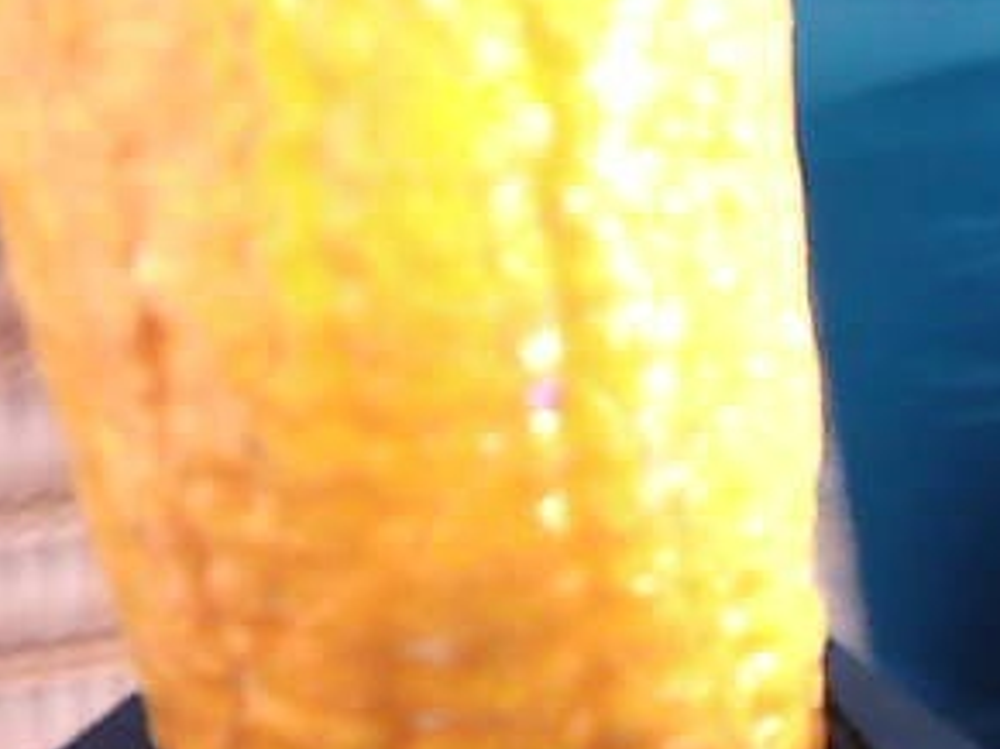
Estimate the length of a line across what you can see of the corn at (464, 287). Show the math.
Real size ≈ 4.3 cm
Opposite edges: (23, 307), (805, 273)
Size in pixels = √((805 − 23)² + (307 − 273)²) = 783 px
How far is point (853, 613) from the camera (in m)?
0.283
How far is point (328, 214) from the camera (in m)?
0.072
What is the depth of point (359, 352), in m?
0.074
